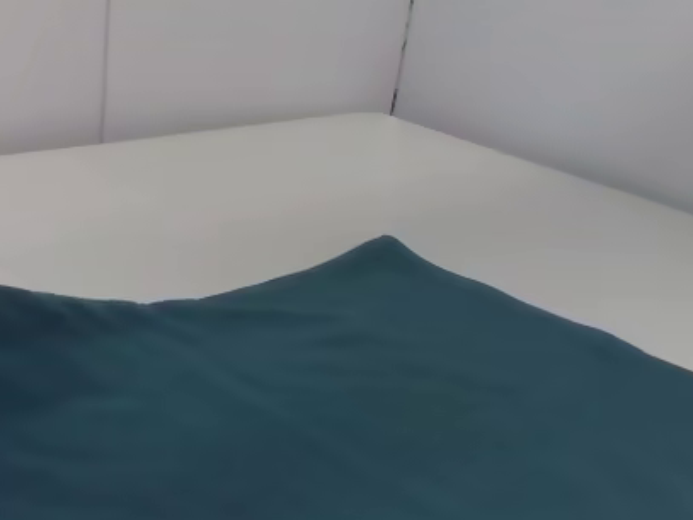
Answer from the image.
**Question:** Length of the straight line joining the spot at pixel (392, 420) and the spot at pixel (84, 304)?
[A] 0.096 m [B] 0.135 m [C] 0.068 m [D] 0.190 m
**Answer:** [D] 0.190 m

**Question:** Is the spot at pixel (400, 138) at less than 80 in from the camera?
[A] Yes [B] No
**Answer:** [A] Yes

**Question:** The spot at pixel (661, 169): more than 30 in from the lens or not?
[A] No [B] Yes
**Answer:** [B] Yes

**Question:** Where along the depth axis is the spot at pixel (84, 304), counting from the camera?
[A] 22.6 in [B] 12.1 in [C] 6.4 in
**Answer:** [A] 22.6 in

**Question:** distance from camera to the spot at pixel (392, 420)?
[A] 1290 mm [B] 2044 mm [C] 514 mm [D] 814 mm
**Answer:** [C] 514 mm

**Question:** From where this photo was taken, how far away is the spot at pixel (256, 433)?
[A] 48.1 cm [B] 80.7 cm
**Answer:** [A] 48.1 cm

